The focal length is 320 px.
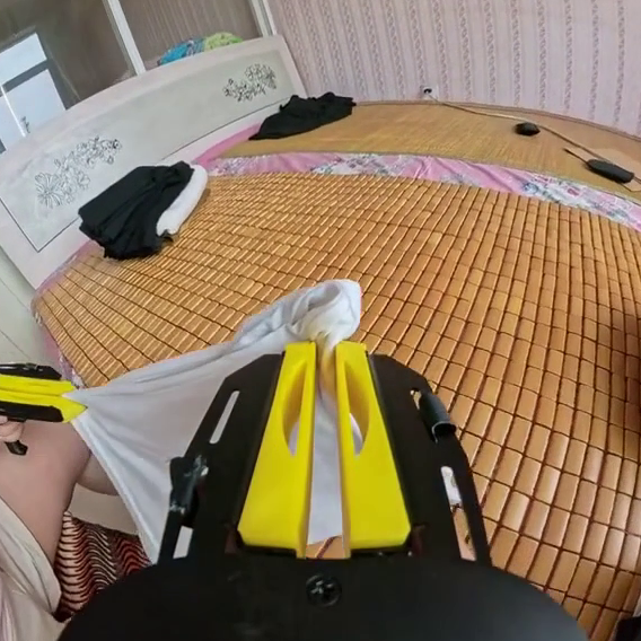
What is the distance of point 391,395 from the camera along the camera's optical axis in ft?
0.30

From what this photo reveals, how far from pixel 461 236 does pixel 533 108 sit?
122.8 cm

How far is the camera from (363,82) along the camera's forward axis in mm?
1420

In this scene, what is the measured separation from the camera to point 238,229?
26.40 inches

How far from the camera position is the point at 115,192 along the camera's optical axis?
2.209ft

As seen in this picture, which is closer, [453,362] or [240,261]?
[453,362]

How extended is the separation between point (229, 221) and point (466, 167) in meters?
0.58

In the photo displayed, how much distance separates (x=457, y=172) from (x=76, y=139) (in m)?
1.27

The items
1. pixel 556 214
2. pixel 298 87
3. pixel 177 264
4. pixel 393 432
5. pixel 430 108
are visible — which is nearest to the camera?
pixel 393 432

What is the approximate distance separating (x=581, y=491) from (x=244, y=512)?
12.21 inches

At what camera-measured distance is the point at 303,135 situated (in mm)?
1158

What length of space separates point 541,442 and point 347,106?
1.57m

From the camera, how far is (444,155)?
0.75m

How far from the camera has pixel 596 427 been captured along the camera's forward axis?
0.23 m

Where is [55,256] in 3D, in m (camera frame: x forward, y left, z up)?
(0.915, 0.968, 0.251)

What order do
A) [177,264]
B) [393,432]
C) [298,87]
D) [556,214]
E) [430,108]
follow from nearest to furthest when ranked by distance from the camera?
[393,432] < [556,214] < [177,264] < [430,108] < [298,87]

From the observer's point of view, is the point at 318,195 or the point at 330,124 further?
the point at 330,124

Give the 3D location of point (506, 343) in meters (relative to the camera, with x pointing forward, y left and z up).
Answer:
(0.330, -0.215, -0.024)

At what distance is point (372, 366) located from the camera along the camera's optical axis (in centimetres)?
10.3

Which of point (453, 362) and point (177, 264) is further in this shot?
point (177, 264)

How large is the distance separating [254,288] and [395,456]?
46.6 centimetres

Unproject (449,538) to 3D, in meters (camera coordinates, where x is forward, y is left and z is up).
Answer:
(0.052, -0.027, -0.044)

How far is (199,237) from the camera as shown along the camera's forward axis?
2.289 feet
